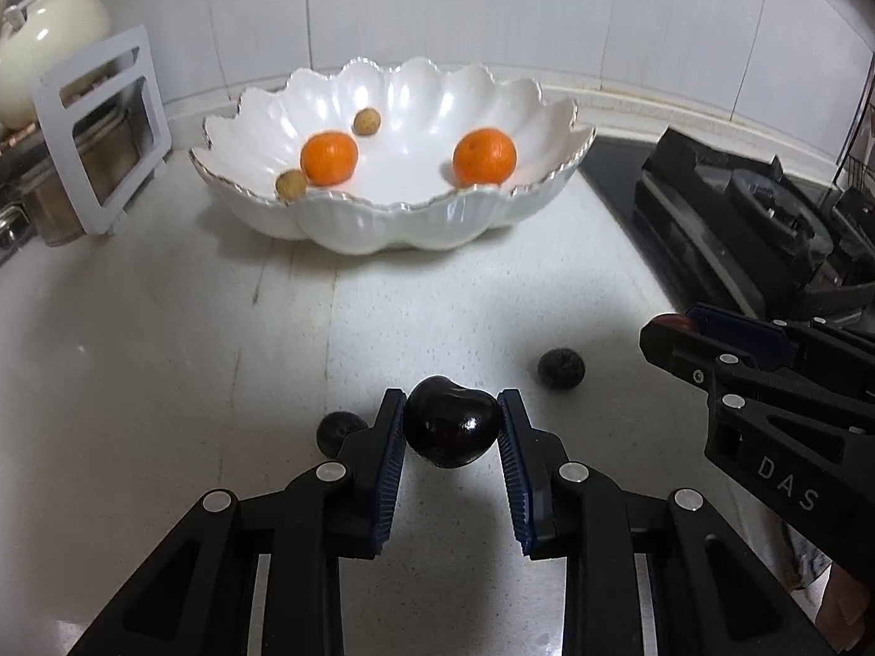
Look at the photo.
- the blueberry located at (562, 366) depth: 17 centimetres.
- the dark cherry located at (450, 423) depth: 10 centimetres.
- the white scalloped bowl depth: 16 centimetres.
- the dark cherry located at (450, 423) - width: 3 centimetres.
